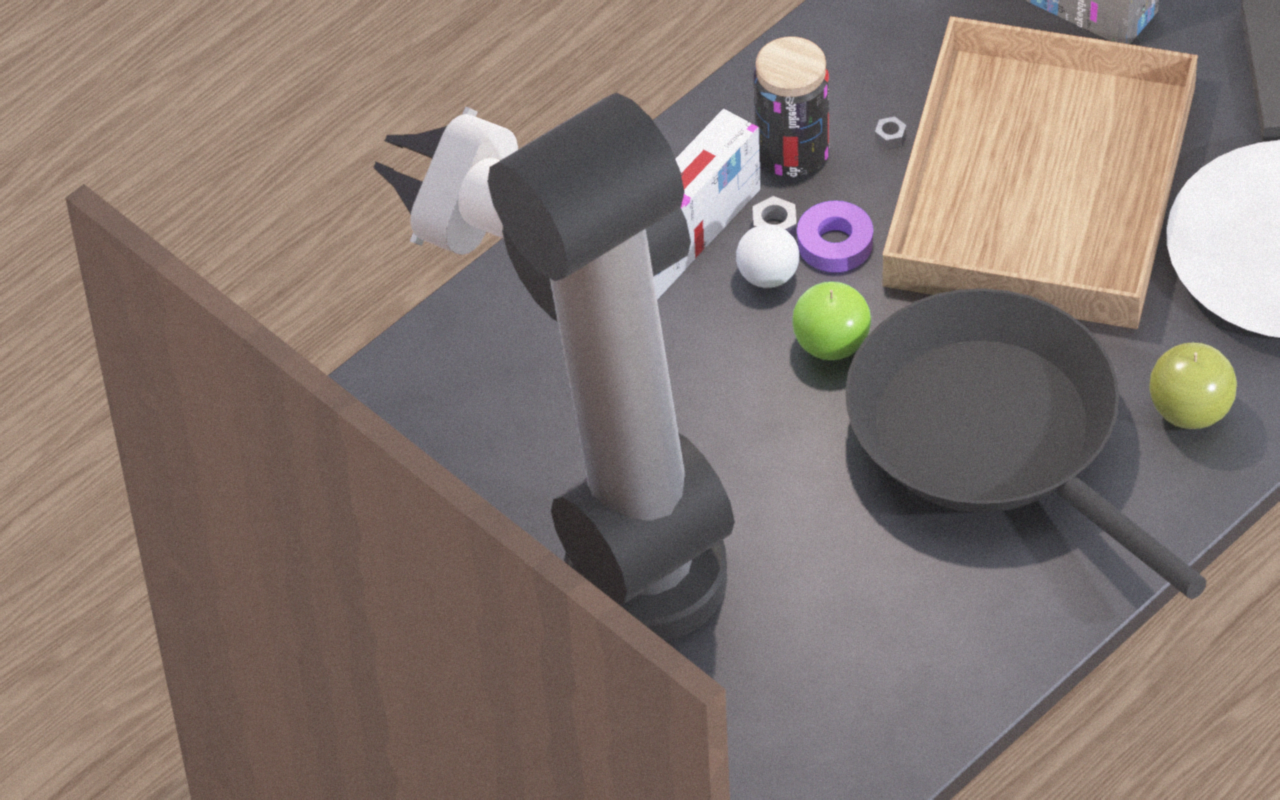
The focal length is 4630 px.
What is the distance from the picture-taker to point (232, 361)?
12.098ft

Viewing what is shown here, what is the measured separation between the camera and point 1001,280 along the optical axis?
4.157 m

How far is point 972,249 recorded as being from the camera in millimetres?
4224

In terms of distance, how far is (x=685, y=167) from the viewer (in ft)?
13.733

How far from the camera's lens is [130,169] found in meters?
5.278

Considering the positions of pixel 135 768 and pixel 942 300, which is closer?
pixel 942 300

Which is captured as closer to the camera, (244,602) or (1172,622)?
(244,602)

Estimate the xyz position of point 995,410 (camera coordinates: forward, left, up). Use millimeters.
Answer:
(4108, -315, -9)

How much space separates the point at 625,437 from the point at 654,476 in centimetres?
5.8

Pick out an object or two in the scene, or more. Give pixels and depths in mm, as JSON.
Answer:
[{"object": "tray", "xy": [1041, 169], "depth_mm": 4280}, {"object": "ball", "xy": [767, 256], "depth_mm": 4167}]

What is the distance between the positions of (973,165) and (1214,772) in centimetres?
78.7

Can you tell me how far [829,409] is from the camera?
412.1 centimetres

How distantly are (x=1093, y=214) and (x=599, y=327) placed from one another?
700mm

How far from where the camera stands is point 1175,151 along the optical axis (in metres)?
4.243

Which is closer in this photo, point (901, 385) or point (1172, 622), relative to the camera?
point (901, 385)

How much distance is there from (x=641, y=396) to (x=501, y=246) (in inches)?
19.87

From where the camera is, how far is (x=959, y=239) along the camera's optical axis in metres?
4.232

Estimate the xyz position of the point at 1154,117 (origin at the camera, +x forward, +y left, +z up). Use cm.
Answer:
(431.4, -47.9, 26.3)
